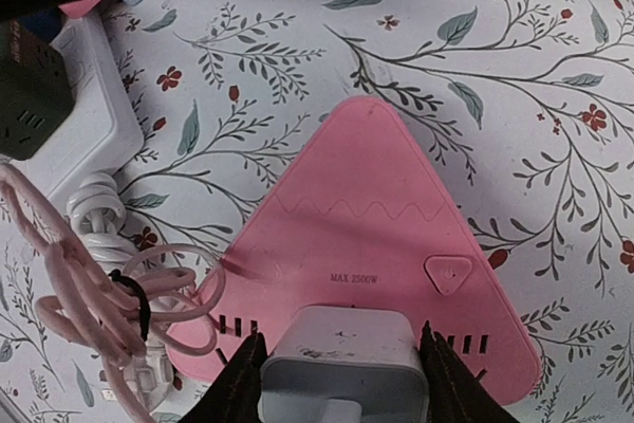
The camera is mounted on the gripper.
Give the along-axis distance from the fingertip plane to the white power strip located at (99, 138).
~88 millimetres
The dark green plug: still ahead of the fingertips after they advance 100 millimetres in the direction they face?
nope
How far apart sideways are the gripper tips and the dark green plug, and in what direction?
left by 160 millimetres
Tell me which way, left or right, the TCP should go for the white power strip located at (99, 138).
left
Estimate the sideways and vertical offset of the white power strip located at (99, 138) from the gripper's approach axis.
left by 126 millimetres and up by 33 millimetres
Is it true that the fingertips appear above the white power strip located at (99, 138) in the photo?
nope
